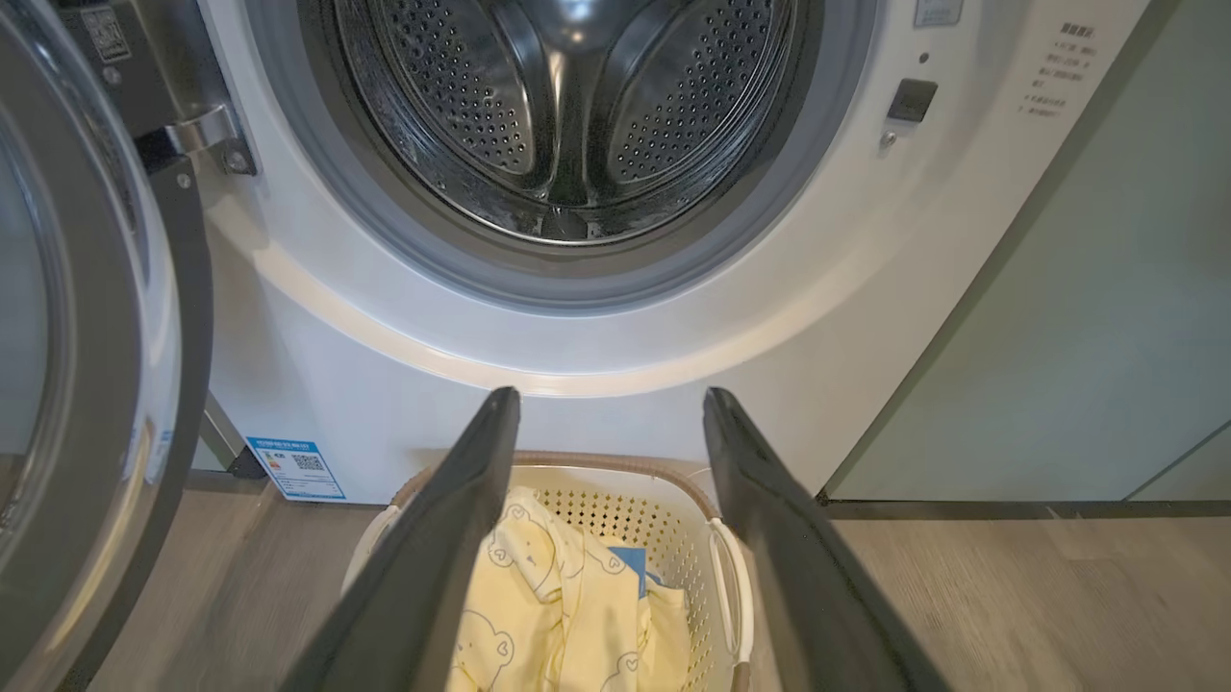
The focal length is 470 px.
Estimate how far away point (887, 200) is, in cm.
31.0
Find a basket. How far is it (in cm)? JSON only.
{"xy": [617, 496], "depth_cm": 48.2}
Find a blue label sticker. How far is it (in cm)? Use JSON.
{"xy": [292, 459], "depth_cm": 46.5}
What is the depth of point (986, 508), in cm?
61.9
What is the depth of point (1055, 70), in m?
0.242
